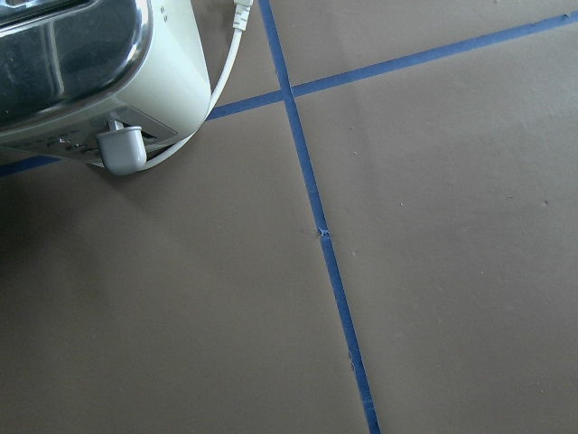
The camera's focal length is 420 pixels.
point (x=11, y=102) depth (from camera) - 212 millimeters.
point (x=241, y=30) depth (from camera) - 378 millimeters.
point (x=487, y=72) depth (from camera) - 383 millimeters.
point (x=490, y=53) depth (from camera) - 383 millimeters.
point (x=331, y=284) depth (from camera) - 393 millimeters.
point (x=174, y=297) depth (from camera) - 396 millimeters.
